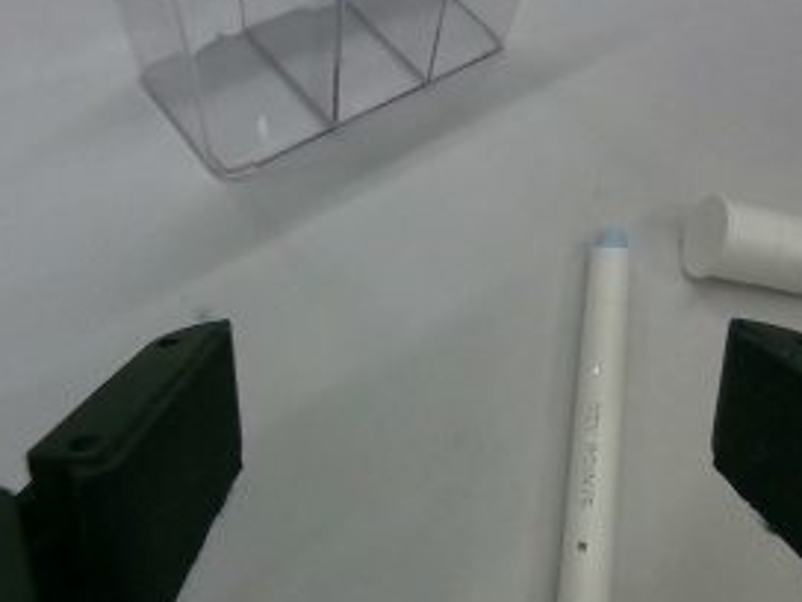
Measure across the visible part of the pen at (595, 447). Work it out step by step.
Real size ≈ 1.2 cm
Edge pixels: (572, 445), (619, 450)
Apparent size = √((619 − 572)² + (450 − 445)²) = 47 px
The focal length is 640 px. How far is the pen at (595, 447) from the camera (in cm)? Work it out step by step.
Distance from the camera = focal length × real size ÷ apparent size = 640 × 1.2 ÷ 47 = 16.3 cm
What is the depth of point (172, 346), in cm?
8.9
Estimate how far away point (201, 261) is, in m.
0.189
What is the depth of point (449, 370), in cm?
18.4
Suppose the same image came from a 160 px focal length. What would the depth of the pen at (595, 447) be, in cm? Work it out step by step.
Distance from the camera = focal length × real size ÷ apparent size = 160 × 1.2 ÷ 47 = 4.1 cm
